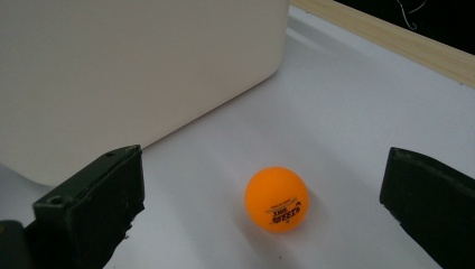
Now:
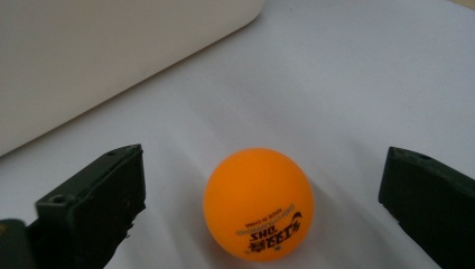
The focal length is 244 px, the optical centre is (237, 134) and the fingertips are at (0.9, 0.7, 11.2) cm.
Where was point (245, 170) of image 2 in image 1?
[270, 178]
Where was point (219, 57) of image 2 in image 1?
[247, 103]
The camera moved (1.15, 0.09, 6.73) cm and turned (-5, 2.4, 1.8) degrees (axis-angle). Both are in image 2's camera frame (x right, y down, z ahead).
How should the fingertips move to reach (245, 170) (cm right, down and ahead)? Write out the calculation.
Same point in image 1: (270, 178)
Lens distortion: small
With the camera's turn undone = (270, 178) rotated by (5, -2.4, -1.8) degrees = (260, 155)
Parallax in x = 260 - 245 = 15 px
Pixels from centre = 260 - 237 = 23 px
Depth = (focal length * move right - pixels from centre * move ahead) / parallax = (244 * 1.15 - 23 * 6.73) / 15 = (280.6 - 154.79) / 15 = 125.81 / 15 = 8.4 cm
Right of the camera = (x - centre x) * depth / focal length = (245 - 237) * 8.4 / 244 = 0.3 cm
Down from the camera = (y - centre y) * depth / focal length = (170 - 134) * 8.4 / 244 = 1.2 cm
From the fingertips = (right, down, depth) - fingertips = (0.3, 1.2, 8.4) - (0.9, 0.7, 11.2) = (-0.6, 0.5, -2.8) cm
Would the fingertips close on that exact spot? maybe
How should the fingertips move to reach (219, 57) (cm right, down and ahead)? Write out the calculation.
Same point in image 1: (247, 103)
Lens distortion: small
With the camera's turn undone = (247, 103) rotated by (5, -2.4, -1.8) degrees = (236, 81)
Parallax in y = 81 - 57 = 24 px
Pixels from centre = 81 - 134 = -53 px
Depth = (focal length * move down - pixels from centre * move ahead) / parallax = (244 * 0.09 - (-53) * 6.73) / 24 = (21.96 - (-356.69)) / 24 = 378.65 / 24 = 15.8 cm
Right of the camera = (x - centre x) * depth / focal length = (219 - 237) * 15.8 / 244 = -1.2 cm
Down from the camera = (y - centre y) * depth / focal length = (57 - 134) * 15.8 / 244 = -5.0 cm
From the fingertips = (right, down, depth) - fingertips = (-1.2, -5.0, 15.8) - (0.9, 0.7, 11.2) = (-2.1, -5.7, 4.6) cm
Would the fingertips close on that exact spot? no
